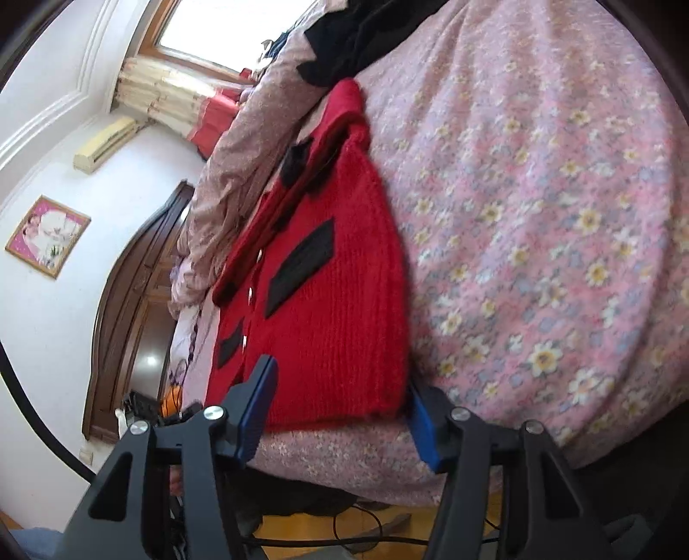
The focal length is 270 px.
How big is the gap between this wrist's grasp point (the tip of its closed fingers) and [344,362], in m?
0.007

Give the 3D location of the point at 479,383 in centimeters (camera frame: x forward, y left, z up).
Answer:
(8.0, -5.2, -3.2)

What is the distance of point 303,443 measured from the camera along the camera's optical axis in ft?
0.553

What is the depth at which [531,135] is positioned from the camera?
0.076 m

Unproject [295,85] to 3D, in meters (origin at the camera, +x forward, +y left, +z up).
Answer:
(0.455, 0.084, 0.472)

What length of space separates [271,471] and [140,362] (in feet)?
4.695

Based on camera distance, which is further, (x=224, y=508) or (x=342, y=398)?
(x=342, y=398)

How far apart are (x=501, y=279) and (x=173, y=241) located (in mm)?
2020

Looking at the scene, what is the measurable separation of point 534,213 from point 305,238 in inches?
7.04

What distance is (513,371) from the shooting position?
7.0 cm

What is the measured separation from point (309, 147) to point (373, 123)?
0.311 feet

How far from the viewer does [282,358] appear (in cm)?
19.5

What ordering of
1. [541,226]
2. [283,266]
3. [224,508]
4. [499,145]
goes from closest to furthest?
1. [224,508]
2. [541,226]
3. [499,145]
4. [283,266]

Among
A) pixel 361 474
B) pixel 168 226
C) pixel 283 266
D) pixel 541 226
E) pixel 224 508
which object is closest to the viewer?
pixel 224 508

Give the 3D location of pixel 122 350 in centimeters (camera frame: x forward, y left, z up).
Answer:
(116.6, 123.9, -33.1)

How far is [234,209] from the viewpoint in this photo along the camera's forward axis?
683 mm

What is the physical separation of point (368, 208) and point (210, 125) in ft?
9.126

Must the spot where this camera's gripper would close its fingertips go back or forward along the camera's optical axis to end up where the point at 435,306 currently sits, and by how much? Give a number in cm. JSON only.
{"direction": "back", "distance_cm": 2.2}

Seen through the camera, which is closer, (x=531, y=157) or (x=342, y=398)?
(x=531, y=157)

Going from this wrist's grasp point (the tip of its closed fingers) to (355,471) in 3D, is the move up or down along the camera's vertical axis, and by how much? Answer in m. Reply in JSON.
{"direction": "down", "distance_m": 0.069}

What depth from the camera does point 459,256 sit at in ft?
0.338

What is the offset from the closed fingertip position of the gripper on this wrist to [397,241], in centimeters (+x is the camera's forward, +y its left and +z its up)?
(0.7, -3.3, 6.5)

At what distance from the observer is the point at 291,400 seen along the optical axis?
0.168 metres

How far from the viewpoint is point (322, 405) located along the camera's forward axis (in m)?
0.140

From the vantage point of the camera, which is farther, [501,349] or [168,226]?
[168,226]

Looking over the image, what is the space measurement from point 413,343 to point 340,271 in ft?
0.234

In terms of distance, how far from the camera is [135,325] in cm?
125.2
